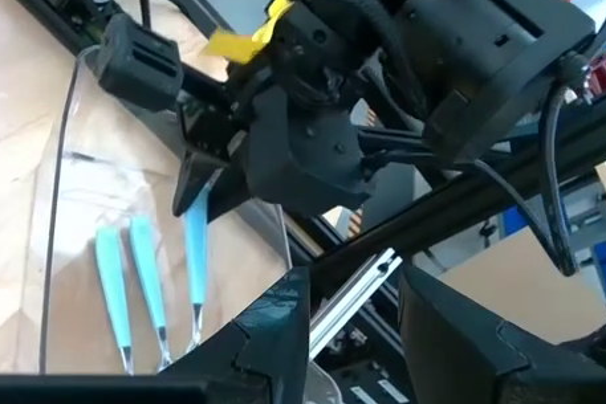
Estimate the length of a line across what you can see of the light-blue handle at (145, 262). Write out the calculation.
Physical span ≈ 8.9 cm
Opposite edges: (138, 216), (156, 327)
Span in pixels = √((156 - 138)² + (327 - 216)²) = 112 px
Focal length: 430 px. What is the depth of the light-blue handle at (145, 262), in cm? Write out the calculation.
Depth = focal length × physical span / span in pixels = 430 × 8.9 / 112 = 34.2 cm
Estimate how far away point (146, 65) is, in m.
0.20
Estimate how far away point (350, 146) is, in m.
0.22
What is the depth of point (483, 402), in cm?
6.1
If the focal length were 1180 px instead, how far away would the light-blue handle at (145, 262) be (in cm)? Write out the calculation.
Depth = focal length × physical span / span in pixels = 1180 × 8.9 / 112 = 93.8 cm
